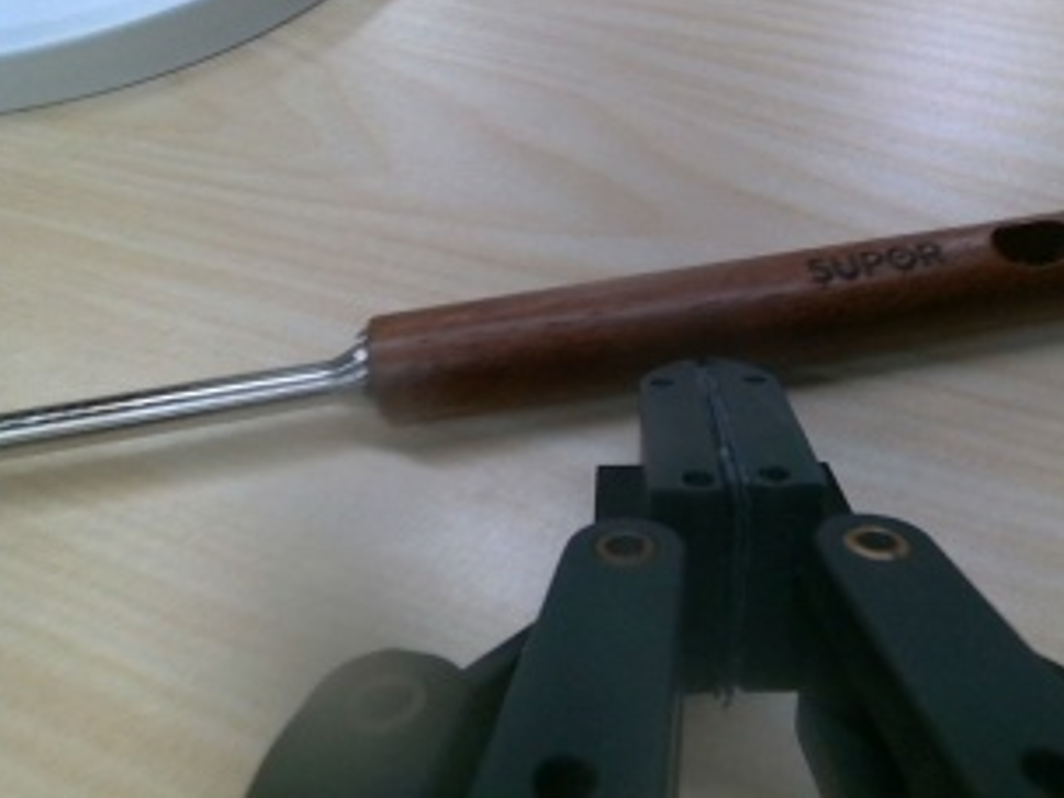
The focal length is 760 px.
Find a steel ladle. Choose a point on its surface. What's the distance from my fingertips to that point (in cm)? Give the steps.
Where the fingertips would meet: pixel (696, 421), depth: about 11.2 cm
Steel ladle: pixel (754, 309), depth: about 11.4 cm
Ahead = object depth - fingertip depth = 11.4 - 11.2 = 0.2 cm
Right of the fingertips: about 0.9 cm
Down from the fingertips: about -1.7 cm
Total distance = sqrt(ahead^2 + right^2 + down^2) = sqrt(0.2^2 + 0.9^2 + (-1.7)^2) = 1.9 cm
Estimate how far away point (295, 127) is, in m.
0.154
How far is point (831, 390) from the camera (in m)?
0.125
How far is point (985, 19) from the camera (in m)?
0.174
